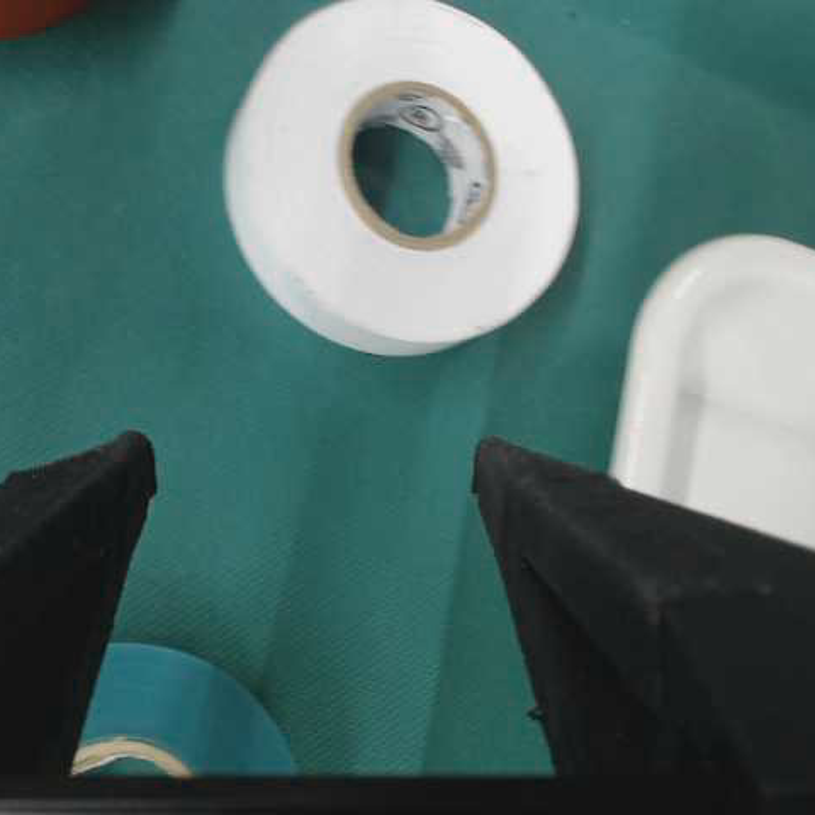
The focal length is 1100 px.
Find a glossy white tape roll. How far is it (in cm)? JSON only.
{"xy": [418, 67], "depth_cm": 24.0}
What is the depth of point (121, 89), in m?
0.239
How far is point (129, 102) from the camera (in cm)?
23.9
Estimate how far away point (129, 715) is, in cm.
20.7
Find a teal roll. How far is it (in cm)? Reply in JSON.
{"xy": [168, 712], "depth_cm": 20.9}
